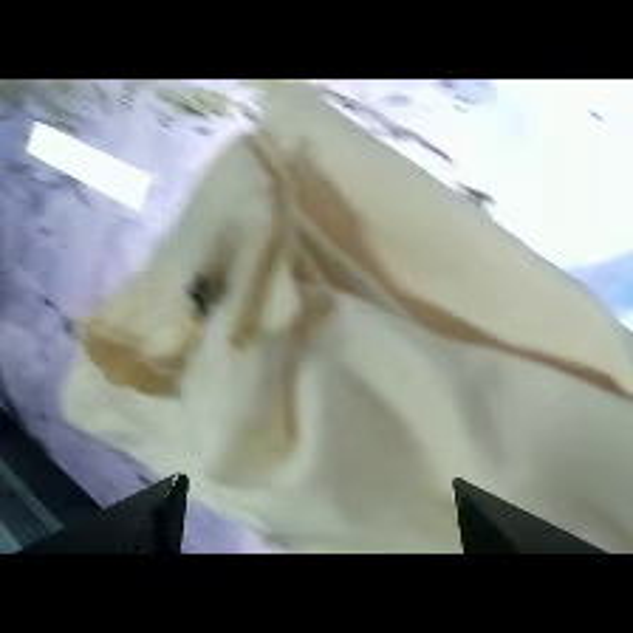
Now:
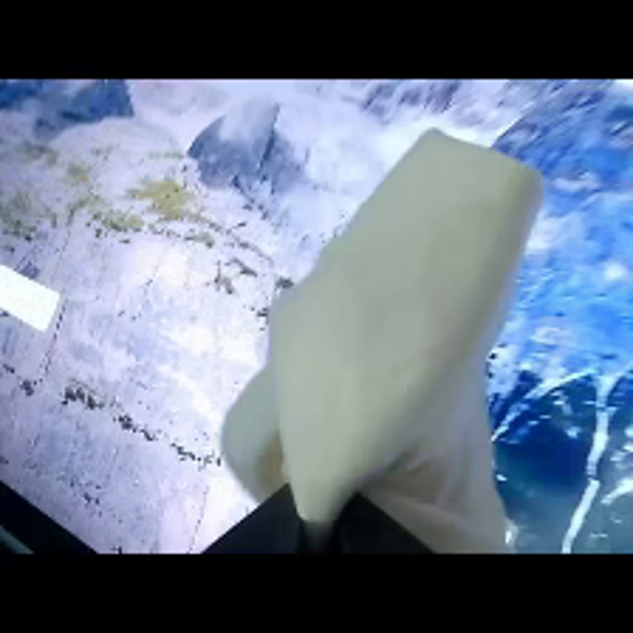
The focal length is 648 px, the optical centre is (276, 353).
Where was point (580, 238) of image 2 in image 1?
out of view
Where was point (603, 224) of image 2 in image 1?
out of view
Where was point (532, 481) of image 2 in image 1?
out of view
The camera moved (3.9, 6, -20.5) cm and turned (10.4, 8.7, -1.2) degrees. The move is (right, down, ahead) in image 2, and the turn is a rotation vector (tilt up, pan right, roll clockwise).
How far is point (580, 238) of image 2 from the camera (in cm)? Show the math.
Same point in image 1: out of view, so can't triangulate
Depth ≈ 41.2 cm
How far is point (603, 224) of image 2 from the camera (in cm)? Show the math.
Same point in image 1: out of view, so can't triangulate
Depth ≈ 40.5 cm
